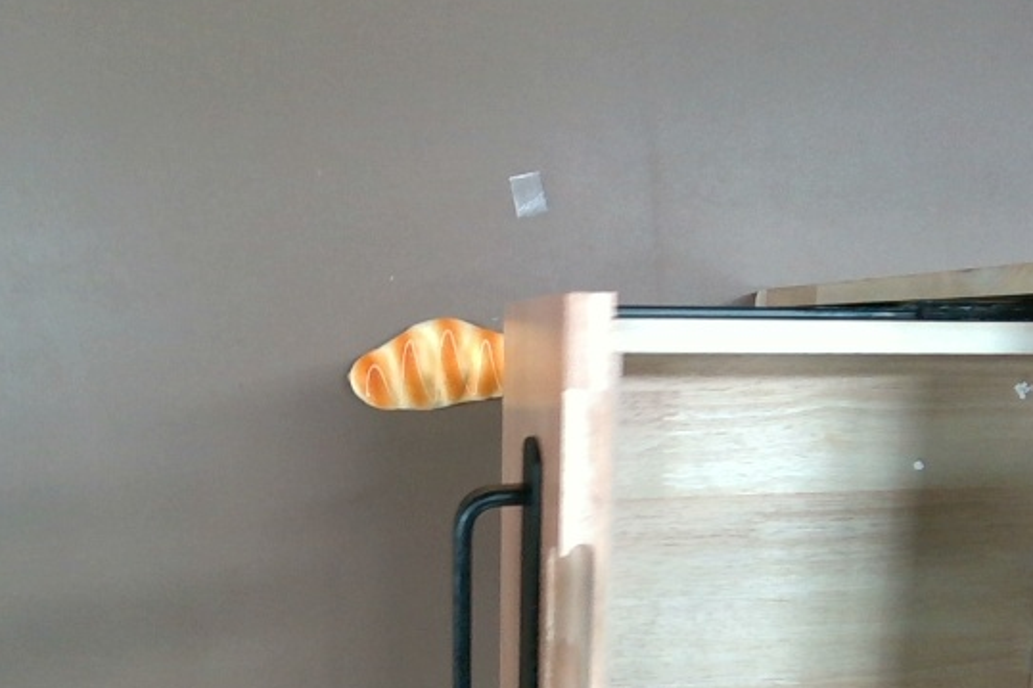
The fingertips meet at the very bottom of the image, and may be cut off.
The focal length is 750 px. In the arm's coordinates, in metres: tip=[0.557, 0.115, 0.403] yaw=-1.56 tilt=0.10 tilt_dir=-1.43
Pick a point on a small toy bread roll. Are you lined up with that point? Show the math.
Small toy bread roll: at (443, 361)
Spot straight below the gripper: (391, 424)
Offset right in the picture ≈ 0.037 m
Offset up in the picture ≈ 0.049 m
Picture right, in the arm's axes = (cos(yaw), sin(yaw)) = (cos(-1.56), sin(-1.56)) = (0.011, -1.000)
Picture up, in the arm's axes = (-sin(yaw), cos(yaw)) = (1.000, 0.011)
Move = offset right · picture right + offset up · picture up = 0.037 · (0.011, -1.000) + 0.049 · (1.000, 0.011) = (0.049, -0.036) m
Goal = tip + move = (0.557, 0.115) + (0.049, -0.036) = (0.606, 0.079) m
Length of the move = √(0.049² + (-0.036)²) = 0.061 m
Lined up (within 0.02 m)? 0.061 ≥ 0.02, so no
